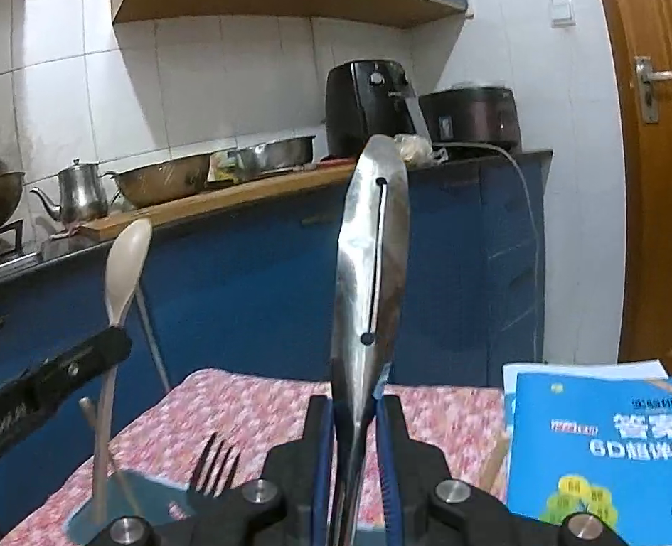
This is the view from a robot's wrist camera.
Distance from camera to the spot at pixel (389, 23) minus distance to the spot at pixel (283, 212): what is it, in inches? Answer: 27.5 in
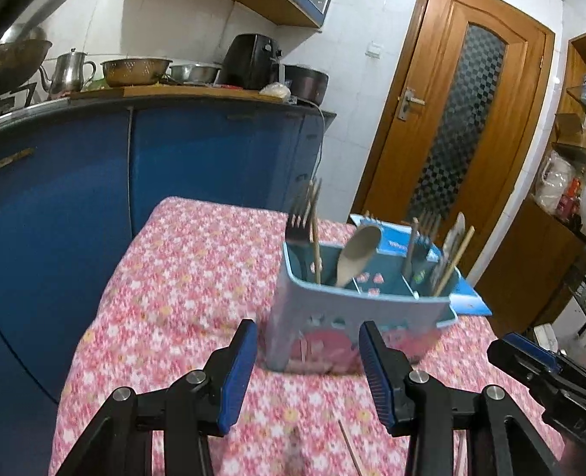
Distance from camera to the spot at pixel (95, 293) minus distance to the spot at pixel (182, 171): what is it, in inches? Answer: -6.0 in
